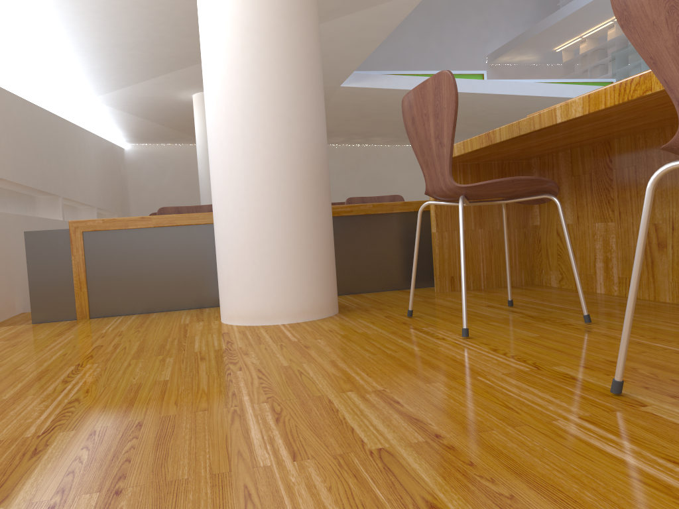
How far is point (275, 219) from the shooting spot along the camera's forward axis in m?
1.93

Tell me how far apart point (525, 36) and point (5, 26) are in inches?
424

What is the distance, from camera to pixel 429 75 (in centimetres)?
959

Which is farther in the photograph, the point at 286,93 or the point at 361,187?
the point at 361,187

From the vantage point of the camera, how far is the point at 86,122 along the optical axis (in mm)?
8942

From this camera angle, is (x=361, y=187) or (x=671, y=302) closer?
(x=671, y=302)

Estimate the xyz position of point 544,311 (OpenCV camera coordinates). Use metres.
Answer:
(0.65, 0.18, 1.86)

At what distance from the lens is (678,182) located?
5.90 feet

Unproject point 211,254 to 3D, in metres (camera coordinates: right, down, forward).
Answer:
(-0.56, 0.00, 2.55)

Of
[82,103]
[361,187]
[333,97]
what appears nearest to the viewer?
[82,103]

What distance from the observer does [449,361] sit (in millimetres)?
1270

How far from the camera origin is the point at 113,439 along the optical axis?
0.91m

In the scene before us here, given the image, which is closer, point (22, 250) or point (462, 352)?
point (462, 352)

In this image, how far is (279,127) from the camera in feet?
6.32

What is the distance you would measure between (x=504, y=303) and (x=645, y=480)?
145cm

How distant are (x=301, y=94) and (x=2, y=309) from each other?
3.38 metres

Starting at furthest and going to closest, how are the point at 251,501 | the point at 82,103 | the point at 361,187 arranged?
the point at 361,187, the point at 82,103, the point at 251,501

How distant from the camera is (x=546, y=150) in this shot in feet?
7.48

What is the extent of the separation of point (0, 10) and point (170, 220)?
13.1 ft

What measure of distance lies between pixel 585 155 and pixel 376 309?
0.98 m

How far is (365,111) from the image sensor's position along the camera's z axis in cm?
1082

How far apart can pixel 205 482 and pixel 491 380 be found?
588mm

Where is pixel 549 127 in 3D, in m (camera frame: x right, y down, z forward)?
(0.60, -0.36, 1.68)
